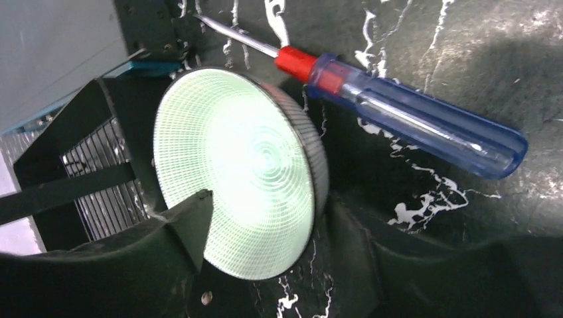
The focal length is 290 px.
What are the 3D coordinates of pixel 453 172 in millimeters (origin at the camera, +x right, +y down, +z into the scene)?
(82, 5, 136)

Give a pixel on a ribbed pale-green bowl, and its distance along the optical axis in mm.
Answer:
(232,165), 171 mm

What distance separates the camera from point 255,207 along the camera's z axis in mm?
168

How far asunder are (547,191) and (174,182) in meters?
0.18

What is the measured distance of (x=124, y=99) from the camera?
0.606 ft

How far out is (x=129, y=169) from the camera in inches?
6.91

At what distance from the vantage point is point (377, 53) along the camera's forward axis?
0.467 feet

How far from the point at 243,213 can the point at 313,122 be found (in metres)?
0.07

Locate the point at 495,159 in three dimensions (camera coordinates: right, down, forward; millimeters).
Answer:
(84, -1, 112)

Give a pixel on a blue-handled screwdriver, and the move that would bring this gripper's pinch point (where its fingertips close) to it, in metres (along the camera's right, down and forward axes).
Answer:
(411, 126), offset (0.065, -0.033, -0.023)

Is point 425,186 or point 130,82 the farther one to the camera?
point 130,82

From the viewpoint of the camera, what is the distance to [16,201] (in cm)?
13.2

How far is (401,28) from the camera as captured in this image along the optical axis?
0.438 feet

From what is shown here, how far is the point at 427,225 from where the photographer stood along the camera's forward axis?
150 mm

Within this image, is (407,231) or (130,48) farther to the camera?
(130,48)

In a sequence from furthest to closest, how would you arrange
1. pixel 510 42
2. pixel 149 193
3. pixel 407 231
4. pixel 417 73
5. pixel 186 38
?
pixel 186 38, pixel 149 193, pixel 407 231, pixel 417 73, pixel 510 42

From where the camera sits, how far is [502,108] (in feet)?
0.39

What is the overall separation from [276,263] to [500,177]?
106 millimetres

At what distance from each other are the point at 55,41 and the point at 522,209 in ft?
1.16
